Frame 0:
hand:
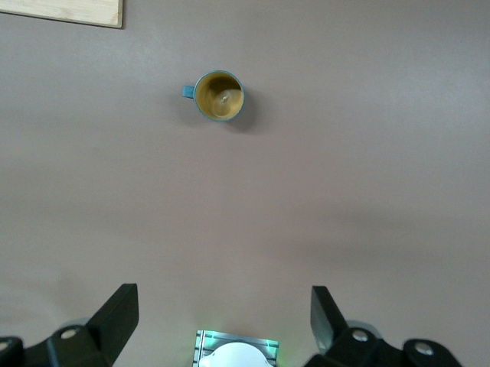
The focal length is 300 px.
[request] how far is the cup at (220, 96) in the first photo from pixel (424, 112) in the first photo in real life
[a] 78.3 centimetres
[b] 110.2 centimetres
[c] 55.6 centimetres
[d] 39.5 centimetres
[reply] [d] 39.5 centimetres
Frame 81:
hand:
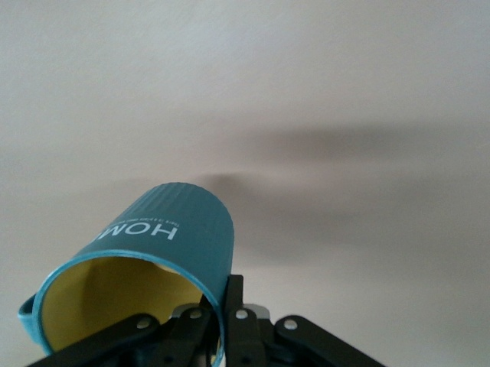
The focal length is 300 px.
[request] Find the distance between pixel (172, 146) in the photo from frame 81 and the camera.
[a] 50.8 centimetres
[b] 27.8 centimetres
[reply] [b] 27.8 centimetres
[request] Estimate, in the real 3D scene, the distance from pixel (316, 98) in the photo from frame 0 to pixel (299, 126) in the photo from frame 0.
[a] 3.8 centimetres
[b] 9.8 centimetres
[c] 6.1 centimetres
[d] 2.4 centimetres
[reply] [c] 6.1 centimetres
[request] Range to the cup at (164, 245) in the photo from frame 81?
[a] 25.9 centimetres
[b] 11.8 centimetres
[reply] [b] 11.8 centimetres
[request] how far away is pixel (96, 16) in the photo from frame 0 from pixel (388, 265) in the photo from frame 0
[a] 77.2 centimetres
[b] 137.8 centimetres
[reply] [a] 77.2 centimetres
